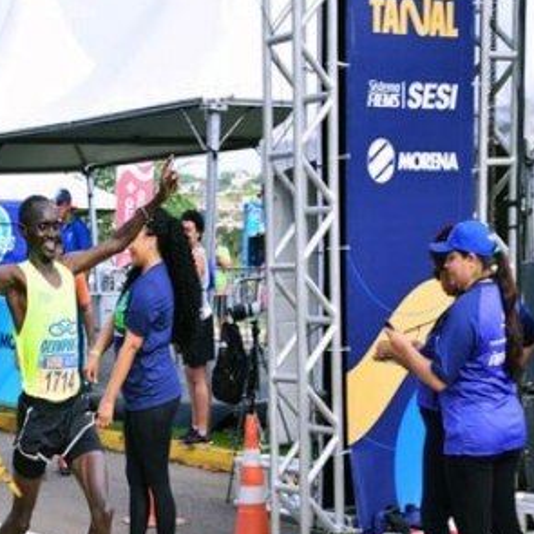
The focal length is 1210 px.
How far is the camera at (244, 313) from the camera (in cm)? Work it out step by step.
Endpoints: (226, 315), (262, 307)
True span: about 32.7 cm
Span in pixels = sqrt((262 - 226)^2 + (315 - 307)^2) = 37 px
Distance from the camera = focal length * true span / span in pixels = 1210 * 32.7 / 37 = 1069.4 cm
